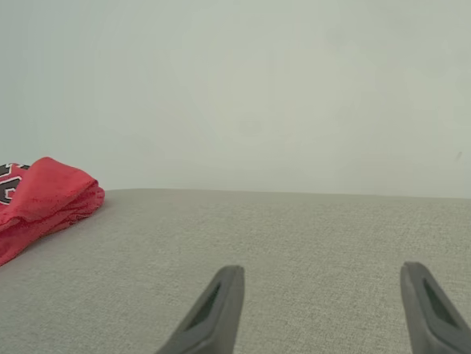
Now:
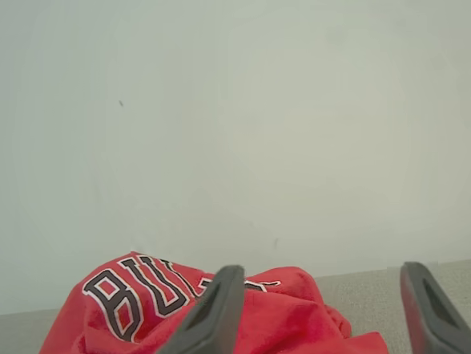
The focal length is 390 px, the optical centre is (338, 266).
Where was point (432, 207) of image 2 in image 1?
out of view
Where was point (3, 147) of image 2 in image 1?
[185, 10]
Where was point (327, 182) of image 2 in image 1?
out of view
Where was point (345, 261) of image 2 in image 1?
out of view
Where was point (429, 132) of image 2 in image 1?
out of view
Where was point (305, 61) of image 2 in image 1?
out of view
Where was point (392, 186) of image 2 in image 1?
out of view
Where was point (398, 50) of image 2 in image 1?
out of view
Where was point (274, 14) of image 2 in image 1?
out of view
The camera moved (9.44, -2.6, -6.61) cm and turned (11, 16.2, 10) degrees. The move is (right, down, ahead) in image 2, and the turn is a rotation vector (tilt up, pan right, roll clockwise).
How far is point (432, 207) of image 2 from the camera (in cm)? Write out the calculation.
Match in image 1: out of view, so can't triangulate
Depth by eye ≈ 60.7 cm
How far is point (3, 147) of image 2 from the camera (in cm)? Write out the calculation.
Match in image 1: (185, 10)
Lens distortion: too large to triangulate
Depth by eye ≈ 59.6 cm
